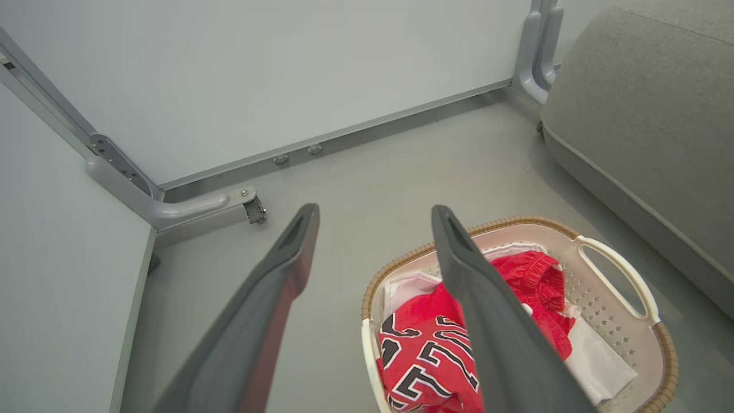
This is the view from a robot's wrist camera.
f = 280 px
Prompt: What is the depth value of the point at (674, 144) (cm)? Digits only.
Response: 33.2

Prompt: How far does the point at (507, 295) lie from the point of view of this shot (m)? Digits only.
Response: 0.070

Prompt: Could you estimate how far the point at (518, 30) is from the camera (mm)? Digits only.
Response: 636

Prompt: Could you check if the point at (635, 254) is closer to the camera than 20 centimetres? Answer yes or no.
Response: no

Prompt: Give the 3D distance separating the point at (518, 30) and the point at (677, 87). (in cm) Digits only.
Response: 41.0

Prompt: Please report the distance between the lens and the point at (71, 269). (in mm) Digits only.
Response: 349

